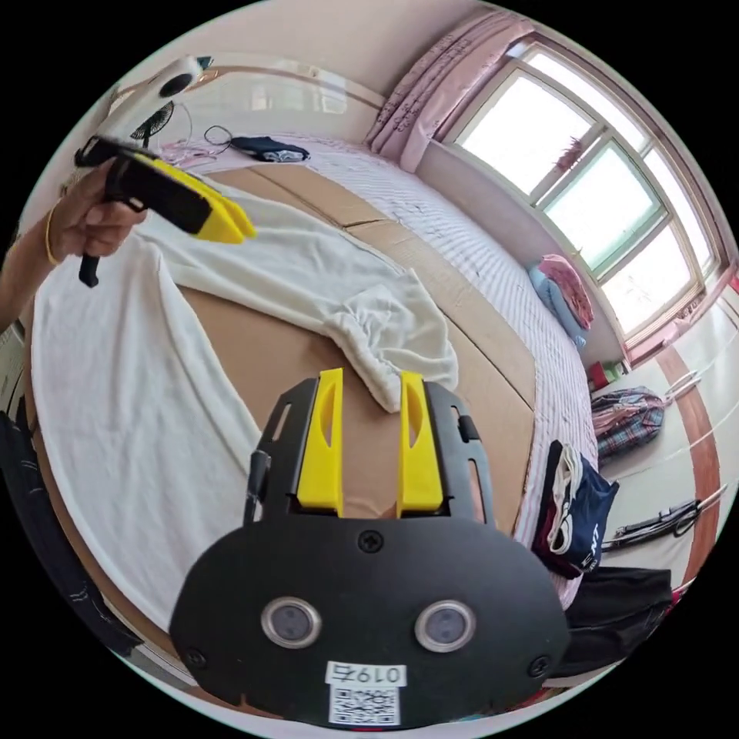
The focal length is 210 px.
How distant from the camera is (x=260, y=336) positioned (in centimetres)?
26.1

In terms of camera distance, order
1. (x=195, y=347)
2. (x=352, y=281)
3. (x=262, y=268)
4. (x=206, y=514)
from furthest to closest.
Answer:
(x=352, y=281) > (x=262, y=268) > (x=195, y=347) > (x=206, y=514)

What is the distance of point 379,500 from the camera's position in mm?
237

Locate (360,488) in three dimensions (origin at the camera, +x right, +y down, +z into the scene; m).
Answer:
(-0.012, 0.136, 0.235)

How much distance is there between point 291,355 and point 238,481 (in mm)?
165

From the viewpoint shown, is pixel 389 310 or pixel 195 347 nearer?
pixel 195 347

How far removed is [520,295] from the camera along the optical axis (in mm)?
989

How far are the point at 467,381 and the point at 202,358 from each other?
43.9cm

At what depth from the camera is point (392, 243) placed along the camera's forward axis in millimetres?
530

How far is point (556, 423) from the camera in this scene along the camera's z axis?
0.566m

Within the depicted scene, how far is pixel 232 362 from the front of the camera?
0.231 metres

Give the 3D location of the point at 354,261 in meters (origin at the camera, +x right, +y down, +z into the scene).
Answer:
(-0.031, -0.223, 0.394)

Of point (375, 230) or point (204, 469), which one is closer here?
point (204, 469)

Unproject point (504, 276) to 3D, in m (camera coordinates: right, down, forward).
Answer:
(0.749, -0.540, 0.997)

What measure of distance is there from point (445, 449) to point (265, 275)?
333 millimetres

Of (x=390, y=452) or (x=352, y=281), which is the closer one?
(x=390, y=452)

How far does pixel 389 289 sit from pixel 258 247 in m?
0.255

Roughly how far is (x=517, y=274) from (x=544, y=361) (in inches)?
33.37

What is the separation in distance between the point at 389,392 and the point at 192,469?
9.91 inches

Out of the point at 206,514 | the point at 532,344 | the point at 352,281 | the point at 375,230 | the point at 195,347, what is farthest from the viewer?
the point at 532,344

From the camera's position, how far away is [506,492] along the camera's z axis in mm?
324

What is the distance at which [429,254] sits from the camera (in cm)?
59.7

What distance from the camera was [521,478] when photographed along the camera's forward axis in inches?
14.03
